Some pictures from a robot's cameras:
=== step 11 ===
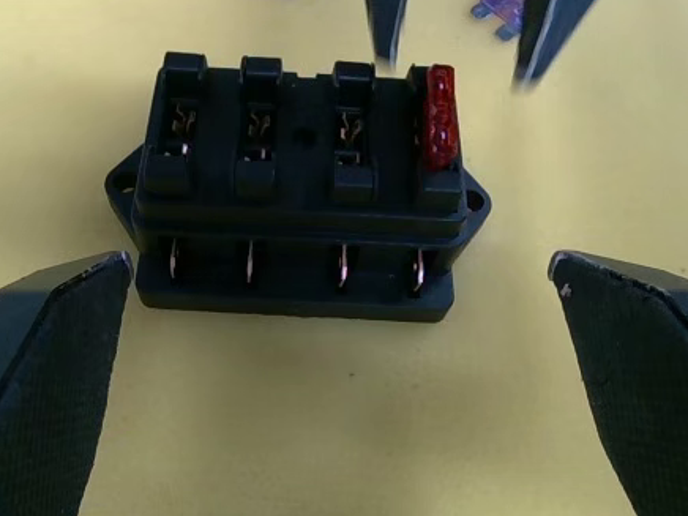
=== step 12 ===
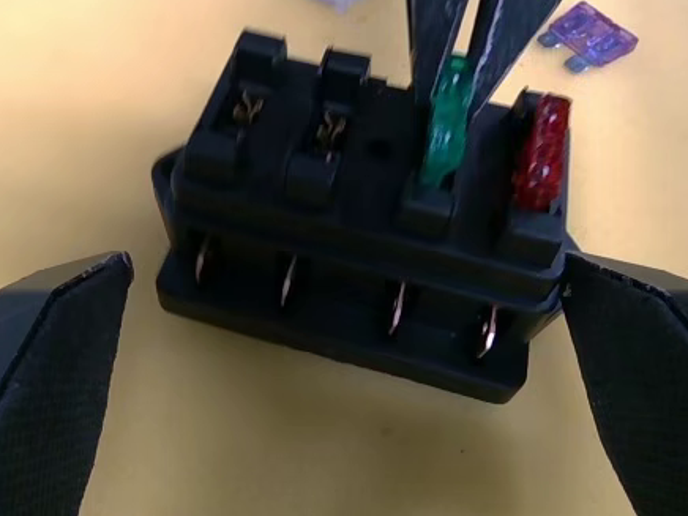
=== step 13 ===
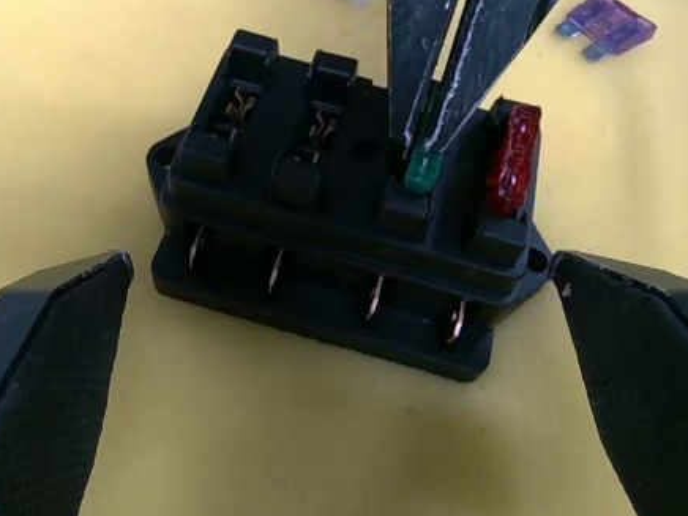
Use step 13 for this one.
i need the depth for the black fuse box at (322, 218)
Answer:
0.100m
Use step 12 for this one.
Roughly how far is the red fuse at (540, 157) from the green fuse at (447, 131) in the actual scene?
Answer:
0.015m
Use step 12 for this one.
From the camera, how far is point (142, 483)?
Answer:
0.098m
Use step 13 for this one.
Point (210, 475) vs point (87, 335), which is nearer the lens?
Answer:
point (87, 335)
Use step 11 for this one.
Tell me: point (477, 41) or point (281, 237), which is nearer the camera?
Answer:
point (281, 237)
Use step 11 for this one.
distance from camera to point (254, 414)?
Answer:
0.121m
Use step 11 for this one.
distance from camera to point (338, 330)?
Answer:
0.133m
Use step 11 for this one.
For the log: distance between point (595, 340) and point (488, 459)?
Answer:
0.038m
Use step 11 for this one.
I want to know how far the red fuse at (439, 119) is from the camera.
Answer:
0.120m
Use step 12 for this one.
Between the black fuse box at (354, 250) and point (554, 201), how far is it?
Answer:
0.031m
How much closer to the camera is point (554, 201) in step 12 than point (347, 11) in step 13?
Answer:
0.071m
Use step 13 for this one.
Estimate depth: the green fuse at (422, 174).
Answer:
0.098m
